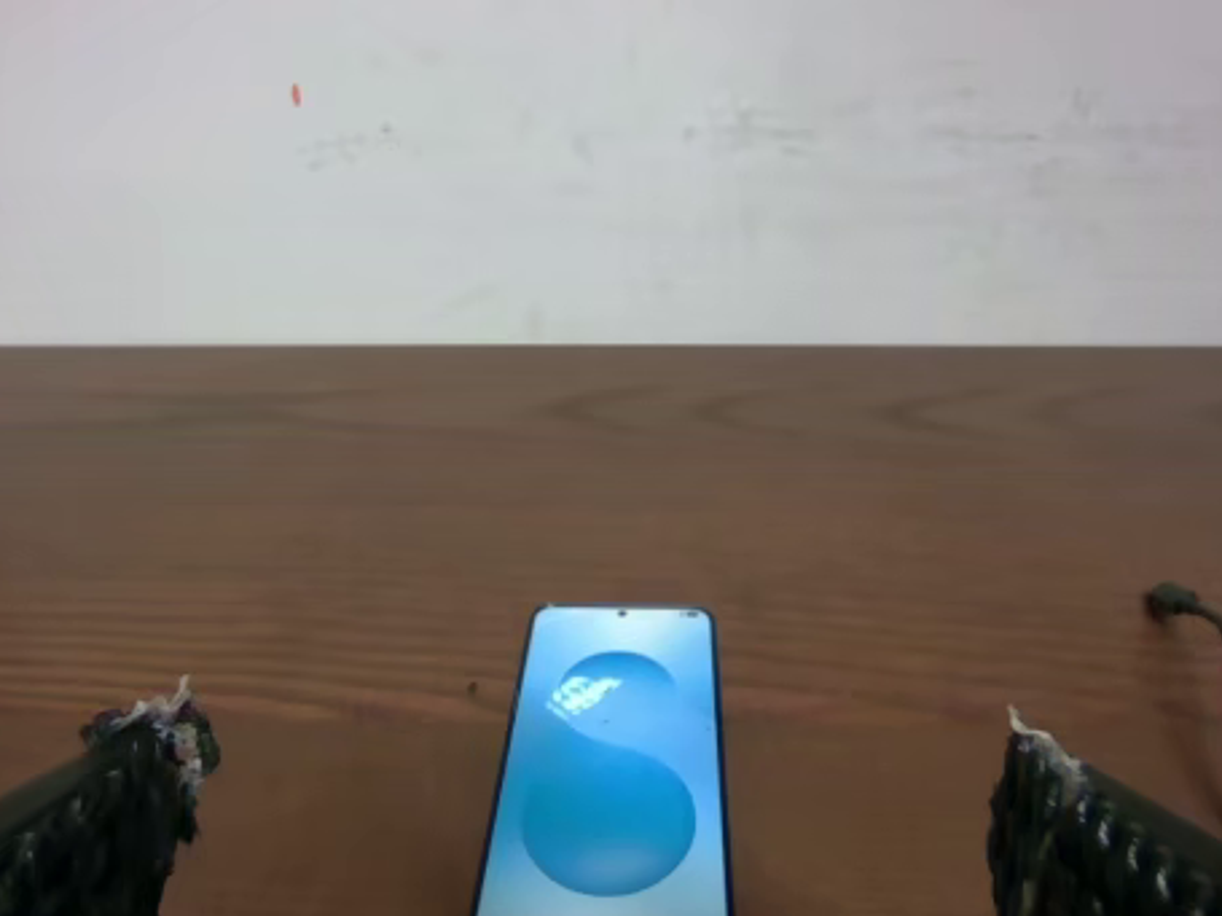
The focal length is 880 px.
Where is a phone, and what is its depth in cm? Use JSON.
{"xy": [602, 890], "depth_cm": 25.7}
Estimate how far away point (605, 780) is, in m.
0.29
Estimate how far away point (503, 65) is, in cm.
53.5
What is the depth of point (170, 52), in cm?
53.9
